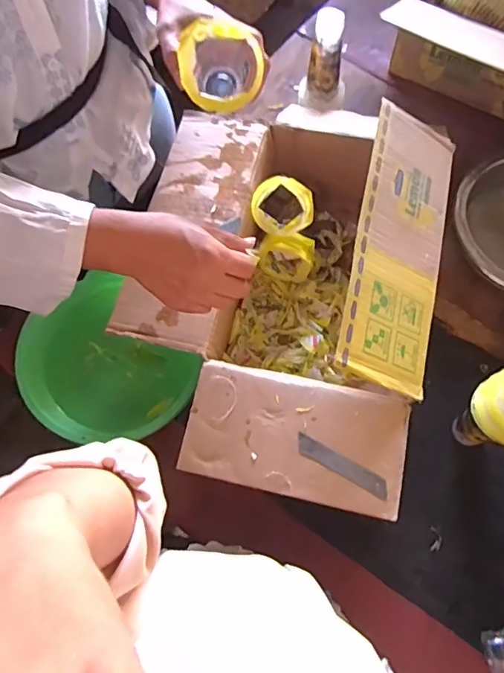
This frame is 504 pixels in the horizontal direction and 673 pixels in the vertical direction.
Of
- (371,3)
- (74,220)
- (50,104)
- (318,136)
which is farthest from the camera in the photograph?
(371,3)

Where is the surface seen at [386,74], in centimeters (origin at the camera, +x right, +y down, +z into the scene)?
(23.3, -45.6, 84.5)

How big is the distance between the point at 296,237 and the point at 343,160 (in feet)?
0.478

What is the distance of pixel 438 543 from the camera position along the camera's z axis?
58.3cm

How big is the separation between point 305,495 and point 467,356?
1.079ft

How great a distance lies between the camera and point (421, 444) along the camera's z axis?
2.072 feet

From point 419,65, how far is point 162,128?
0.441m

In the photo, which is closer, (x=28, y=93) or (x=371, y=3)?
(x=28, y=93)

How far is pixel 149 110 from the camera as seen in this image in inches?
24.28

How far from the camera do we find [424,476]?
0.615 metres

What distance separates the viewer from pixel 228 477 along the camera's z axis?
0.501 m

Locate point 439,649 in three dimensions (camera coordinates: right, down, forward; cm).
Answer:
(21.1, 35.1, 54.5)

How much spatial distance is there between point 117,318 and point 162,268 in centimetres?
16.9

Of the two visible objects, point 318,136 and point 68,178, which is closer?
point 68,178

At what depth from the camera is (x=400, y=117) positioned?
573mm

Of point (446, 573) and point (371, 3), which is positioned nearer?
point (446, 573)

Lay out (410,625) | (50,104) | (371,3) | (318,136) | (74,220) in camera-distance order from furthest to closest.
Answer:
(371,3) → (318,136) → (410,625) → (50,104) → (74,220)

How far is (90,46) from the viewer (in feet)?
1.510

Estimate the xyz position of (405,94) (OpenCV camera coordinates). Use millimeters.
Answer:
(262, -411, 828)

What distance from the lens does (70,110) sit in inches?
19.52

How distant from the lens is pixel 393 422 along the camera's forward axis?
1.670 ft

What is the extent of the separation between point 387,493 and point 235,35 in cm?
45.6

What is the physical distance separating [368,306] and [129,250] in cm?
24.4
